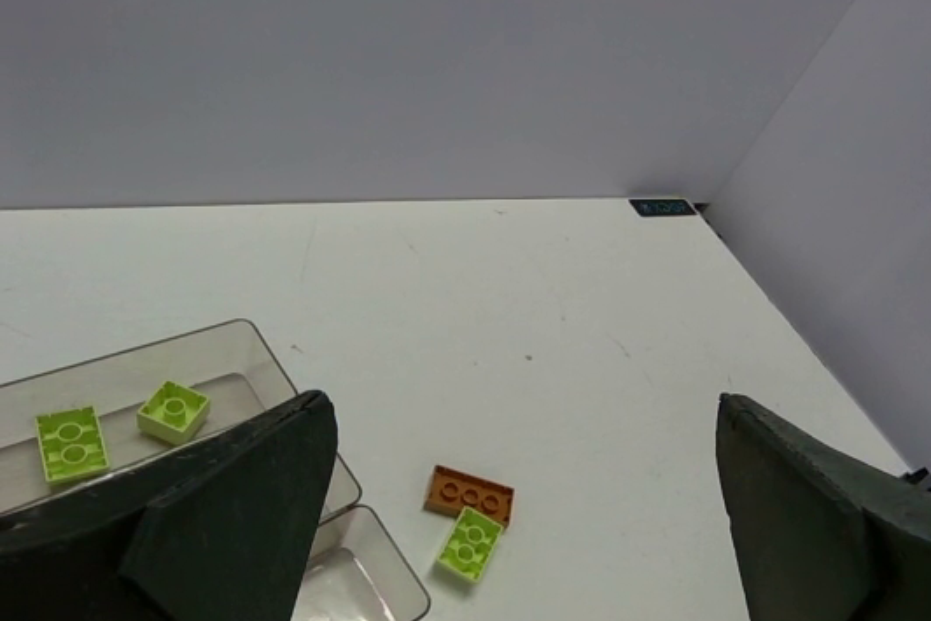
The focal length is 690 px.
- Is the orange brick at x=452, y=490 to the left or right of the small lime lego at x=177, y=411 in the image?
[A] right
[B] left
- [A]
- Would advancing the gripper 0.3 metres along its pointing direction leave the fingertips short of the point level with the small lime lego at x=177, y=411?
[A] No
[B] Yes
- [A]
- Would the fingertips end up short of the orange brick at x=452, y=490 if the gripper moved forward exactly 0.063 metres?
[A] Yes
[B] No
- [A]
